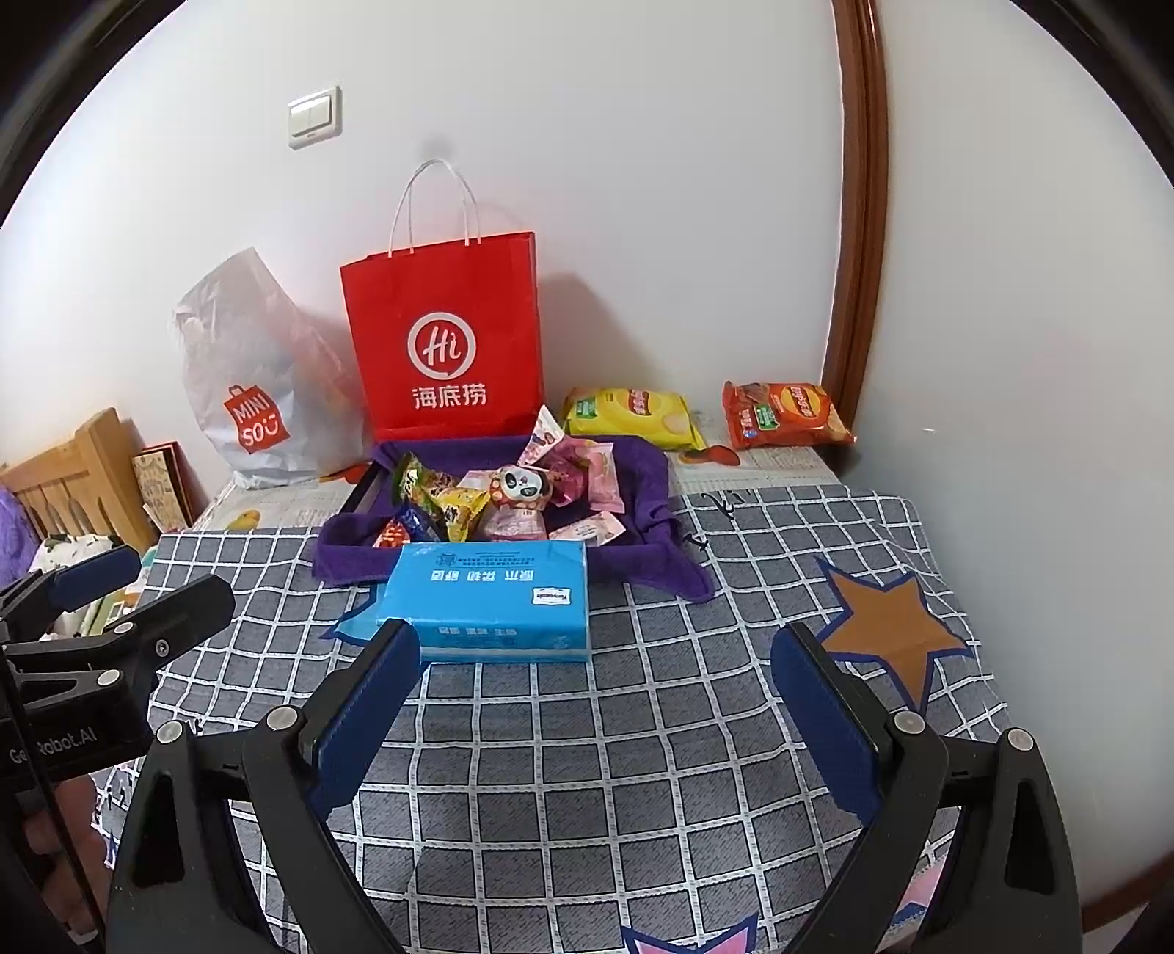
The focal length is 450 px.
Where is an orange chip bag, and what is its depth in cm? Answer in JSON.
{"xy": [764, 415], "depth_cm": 59.6}
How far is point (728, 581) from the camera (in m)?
0.392
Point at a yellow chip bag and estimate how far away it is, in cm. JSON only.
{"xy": [654, 415], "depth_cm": 58.6}
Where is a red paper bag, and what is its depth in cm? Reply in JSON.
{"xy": [442, 319], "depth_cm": 46.5}
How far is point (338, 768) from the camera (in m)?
0.063
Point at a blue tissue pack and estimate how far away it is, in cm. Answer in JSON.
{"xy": [495, 601], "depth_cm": 30.7}
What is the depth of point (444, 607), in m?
0.302
